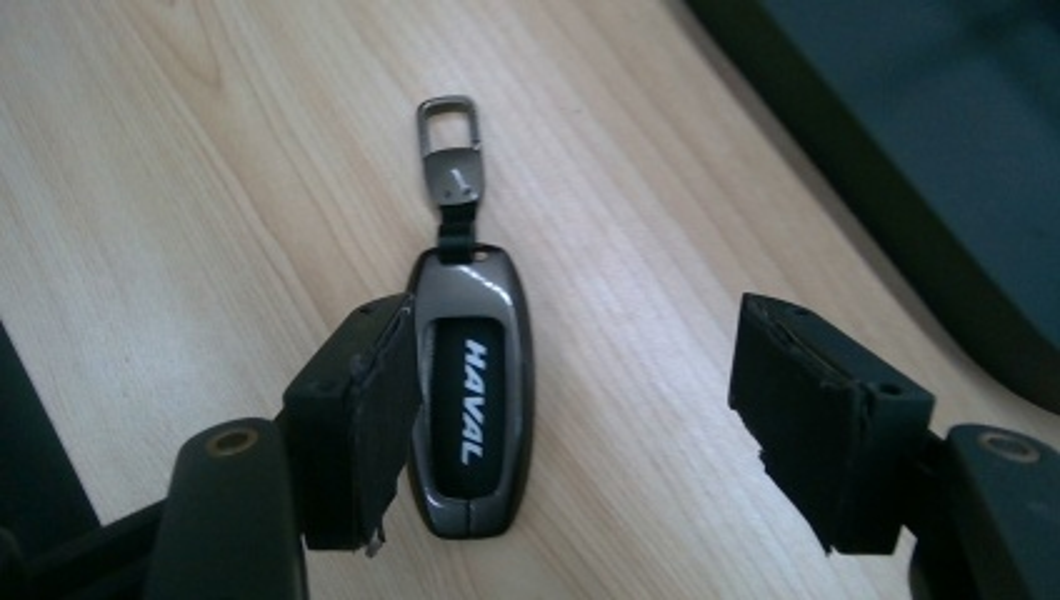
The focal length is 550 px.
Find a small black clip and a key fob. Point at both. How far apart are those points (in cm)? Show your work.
Small black clip: at (453, 176), depth ≈ 18.4 cm
Key fob: at (473, 431), depth ≈ 15.9 cm
Gap across the image ≈ 8.1 cm
Depth gap = 18.4 − 15.9 = 2.5 cm
Straight-line distance = √(gap across the image² + depth gap²) = √(8.1² + 2.5²) = 8.5 cm
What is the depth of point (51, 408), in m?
0.176
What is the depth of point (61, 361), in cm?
17.9
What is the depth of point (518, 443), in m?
0.162
